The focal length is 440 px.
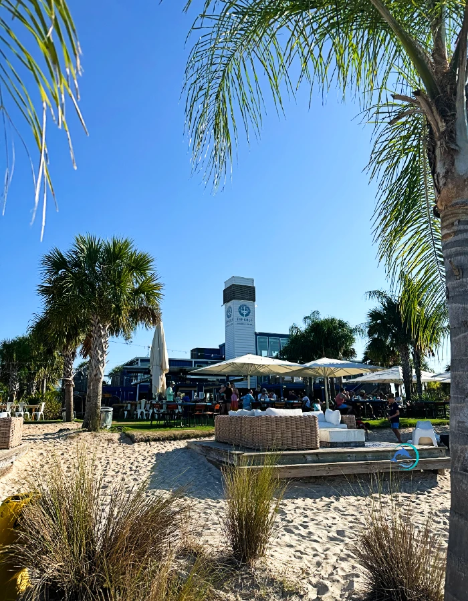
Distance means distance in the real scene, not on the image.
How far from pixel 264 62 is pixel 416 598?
3.69 metres

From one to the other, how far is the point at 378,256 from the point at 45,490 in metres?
3.31

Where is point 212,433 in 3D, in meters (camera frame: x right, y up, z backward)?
(-0.57, -3.48, -11.41)

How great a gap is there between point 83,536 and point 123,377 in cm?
3122

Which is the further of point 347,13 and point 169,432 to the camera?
point 169,432

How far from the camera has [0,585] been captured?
7.88 ft

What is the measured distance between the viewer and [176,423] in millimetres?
14531

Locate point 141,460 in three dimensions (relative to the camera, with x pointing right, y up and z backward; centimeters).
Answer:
(-171, -295, -806)

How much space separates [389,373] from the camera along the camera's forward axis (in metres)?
20.0

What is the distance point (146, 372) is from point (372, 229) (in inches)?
1033

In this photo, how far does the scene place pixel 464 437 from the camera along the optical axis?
219cm

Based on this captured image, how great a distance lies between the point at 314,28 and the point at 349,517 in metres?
4.77

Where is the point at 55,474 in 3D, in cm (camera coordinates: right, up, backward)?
(-115, -112, -282)

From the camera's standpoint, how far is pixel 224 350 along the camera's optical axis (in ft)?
136

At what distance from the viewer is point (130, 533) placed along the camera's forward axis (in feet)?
8.66

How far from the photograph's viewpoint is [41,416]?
18031mm

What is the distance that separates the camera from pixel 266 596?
2844 mm

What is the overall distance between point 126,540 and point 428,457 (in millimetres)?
6277

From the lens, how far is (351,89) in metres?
3.56

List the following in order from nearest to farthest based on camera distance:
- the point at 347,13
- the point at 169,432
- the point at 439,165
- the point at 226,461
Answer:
the point at 439,165 < the point at 347,13 < the point at 226,461 < the point at 169,432

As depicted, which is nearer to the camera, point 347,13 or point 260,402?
point 347,13

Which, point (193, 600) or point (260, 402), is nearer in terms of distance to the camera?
point (193, 600)

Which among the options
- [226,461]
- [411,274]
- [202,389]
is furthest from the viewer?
[202,389]
